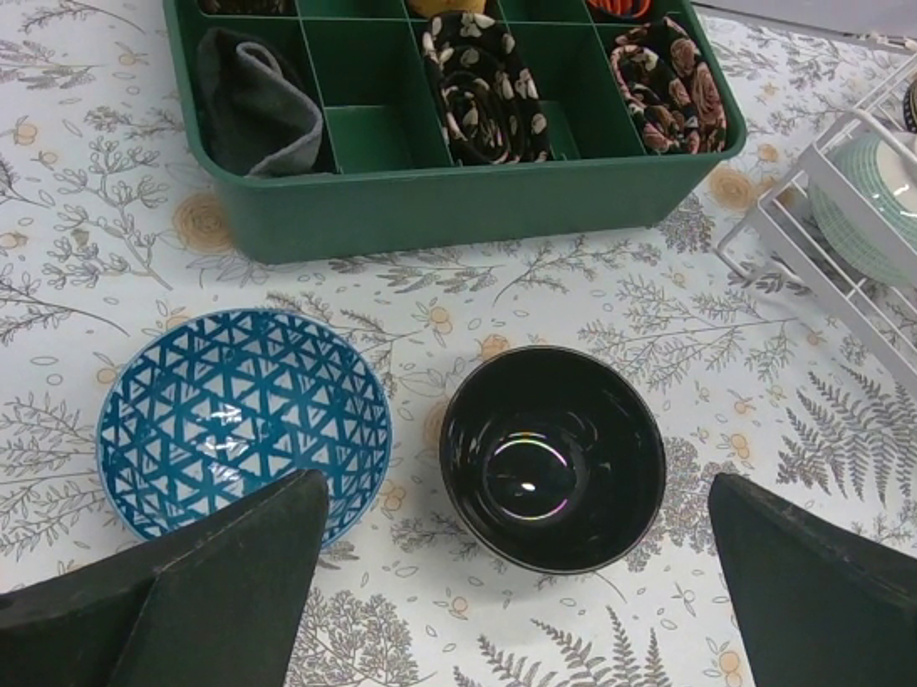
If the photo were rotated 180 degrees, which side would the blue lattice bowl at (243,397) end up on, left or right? Right.
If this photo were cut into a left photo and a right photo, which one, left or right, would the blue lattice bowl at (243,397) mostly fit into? Left.
